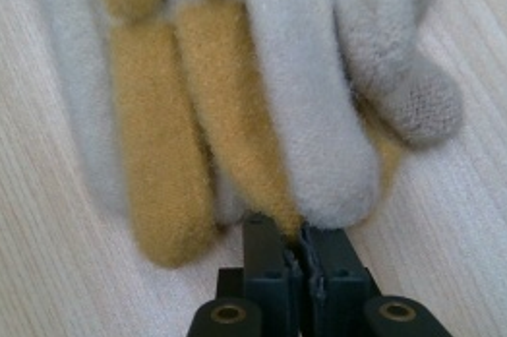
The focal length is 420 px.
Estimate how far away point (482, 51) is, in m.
0.122
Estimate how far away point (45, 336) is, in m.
0.127
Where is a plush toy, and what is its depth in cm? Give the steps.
Position in the image: (217, 122)
Edges: (75, 132), (414, 53)
Apparent size = sqrt((414 - 75)**2 + (132 - 53)**2) = 348 px
Actual size ~ 10.1 cm
Distance = focal length * actual size / apparent size = 420 * 10.1 / 348 = 12.2 cm
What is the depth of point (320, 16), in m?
0.109
